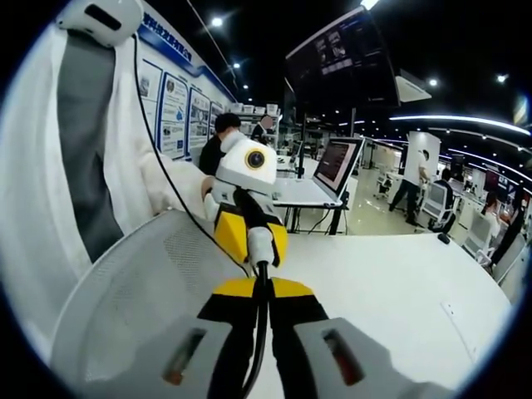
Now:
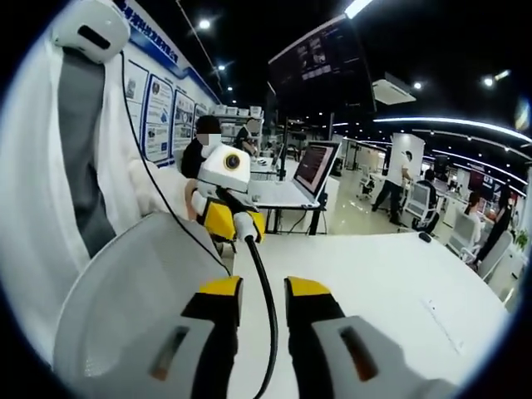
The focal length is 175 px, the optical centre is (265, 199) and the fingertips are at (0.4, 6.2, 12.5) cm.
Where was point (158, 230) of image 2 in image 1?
[171, 229]
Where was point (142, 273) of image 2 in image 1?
[153, 275]
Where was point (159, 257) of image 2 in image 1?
[171, 257]
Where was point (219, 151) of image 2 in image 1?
[241, 146]
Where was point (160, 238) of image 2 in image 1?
[173, 238]
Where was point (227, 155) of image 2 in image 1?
[249, 152]
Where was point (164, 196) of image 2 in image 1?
[178, 193]
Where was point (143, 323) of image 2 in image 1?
[152, 328]
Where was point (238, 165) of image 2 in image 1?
[262, 164]
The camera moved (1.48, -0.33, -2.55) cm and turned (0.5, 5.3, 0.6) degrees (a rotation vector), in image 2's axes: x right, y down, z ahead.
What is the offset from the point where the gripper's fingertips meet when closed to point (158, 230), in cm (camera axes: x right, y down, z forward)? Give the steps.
In image 1: (171, 229)
Lens distortion: too large to triangulate
Depth by eye ≈ 24.9 cm
Right of the camera ≈ -17.9 cm
Down from the camera ≈ 5.2 cm
Offset = (right, down, depth) - fingertips = (-17.9, 5.2, 24.9) - (0.4, 6.2, 12.5) = (-18.3, -1.0, 12.4) cm
Between the fingers? no
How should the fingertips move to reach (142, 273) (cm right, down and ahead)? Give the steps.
In image 1: (153, 275)
Lens distortion: too large to triangulate
Depth by eye ≈ 18.4 cm
Right of the camera ≈ -17.3 cm
Down from the camera ≈ 10.5 cm
Offset = (right, down, depth) - fingertips = (-17.3, 10.5, 18.4) - (0.4, 6.2, 12.5) = (-17.7, 4.3, 5.9) cm
Between the fingers? no
